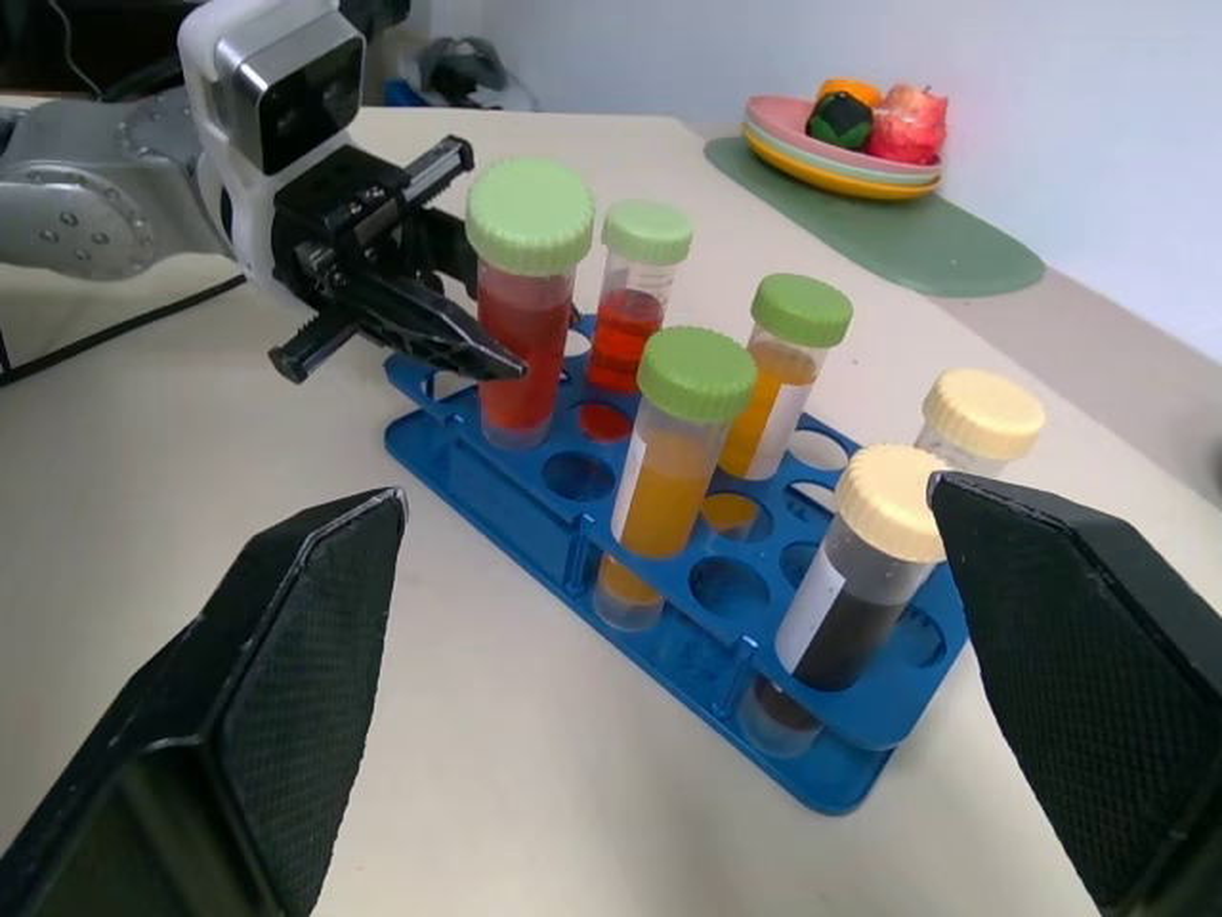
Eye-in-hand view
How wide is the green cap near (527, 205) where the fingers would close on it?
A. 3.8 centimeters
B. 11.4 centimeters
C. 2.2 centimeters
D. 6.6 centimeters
A.
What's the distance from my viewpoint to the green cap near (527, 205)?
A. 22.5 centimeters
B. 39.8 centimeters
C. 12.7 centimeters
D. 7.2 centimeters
A.
